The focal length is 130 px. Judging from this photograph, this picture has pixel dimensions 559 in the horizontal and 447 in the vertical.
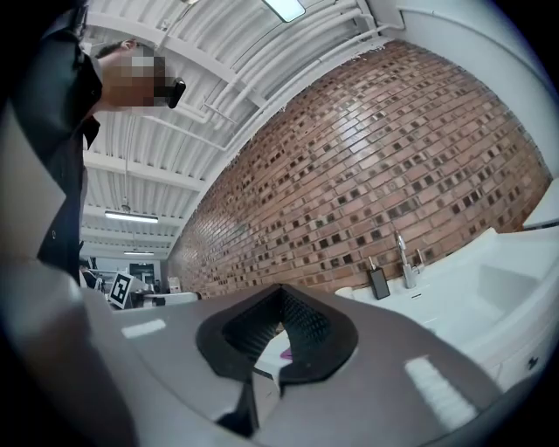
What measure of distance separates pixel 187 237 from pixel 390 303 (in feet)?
10.79

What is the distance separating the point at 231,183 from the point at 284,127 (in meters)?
0.84

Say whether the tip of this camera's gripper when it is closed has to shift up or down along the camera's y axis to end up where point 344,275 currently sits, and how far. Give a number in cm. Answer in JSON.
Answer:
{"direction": "down", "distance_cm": 24.1}

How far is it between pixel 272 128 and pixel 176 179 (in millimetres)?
1880

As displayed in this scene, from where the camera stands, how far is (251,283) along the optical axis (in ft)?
3.50

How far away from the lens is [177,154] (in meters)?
1.61

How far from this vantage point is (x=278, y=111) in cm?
114.0

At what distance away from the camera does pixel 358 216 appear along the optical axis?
2.071ft

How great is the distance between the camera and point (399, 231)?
0.50 metres

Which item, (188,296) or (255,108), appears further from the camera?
(255,108)

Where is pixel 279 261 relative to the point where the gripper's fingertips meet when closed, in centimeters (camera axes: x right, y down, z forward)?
(-1.1, 23.8, 80.3)

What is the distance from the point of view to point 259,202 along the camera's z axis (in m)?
1.11

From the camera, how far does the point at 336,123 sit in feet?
2.44

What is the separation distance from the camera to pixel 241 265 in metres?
1.18

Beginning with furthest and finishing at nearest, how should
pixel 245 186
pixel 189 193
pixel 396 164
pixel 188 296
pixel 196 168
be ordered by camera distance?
pixel 189 193, pixel 196 168, pixel 245 186, pixel 396 164, pixel 188 296

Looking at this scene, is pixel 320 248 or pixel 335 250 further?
pixel 320 248

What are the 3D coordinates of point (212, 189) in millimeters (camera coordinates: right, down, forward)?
(-1050, -459, 1831)

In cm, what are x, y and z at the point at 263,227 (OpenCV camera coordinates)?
(-15.3, 5.7, 105.1)

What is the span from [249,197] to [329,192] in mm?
757

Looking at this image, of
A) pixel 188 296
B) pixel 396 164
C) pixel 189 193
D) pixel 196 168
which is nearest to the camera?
pixel 188 296

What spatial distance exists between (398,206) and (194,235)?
109.24 inches

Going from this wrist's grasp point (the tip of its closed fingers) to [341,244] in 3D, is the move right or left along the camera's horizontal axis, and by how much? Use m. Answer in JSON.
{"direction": "right", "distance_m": 0.322}

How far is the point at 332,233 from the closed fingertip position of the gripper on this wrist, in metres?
0.67

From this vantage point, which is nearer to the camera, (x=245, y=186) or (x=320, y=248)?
(x=320, y=248)

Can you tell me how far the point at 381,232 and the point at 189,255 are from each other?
3.06 meters

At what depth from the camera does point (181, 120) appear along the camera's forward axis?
1.19 metres

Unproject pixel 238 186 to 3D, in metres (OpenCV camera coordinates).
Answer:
(-0.467, -0.365, 1.358)
